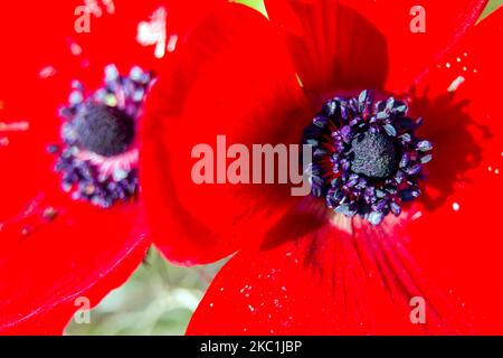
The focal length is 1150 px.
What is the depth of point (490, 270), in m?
0.17
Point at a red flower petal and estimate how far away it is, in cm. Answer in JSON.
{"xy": [324, 289], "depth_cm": 17.5}
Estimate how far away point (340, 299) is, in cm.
17.4
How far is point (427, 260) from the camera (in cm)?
17.9
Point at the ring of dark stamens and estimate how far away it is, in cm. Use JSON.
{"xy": [366, 157], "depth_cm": 17.2}
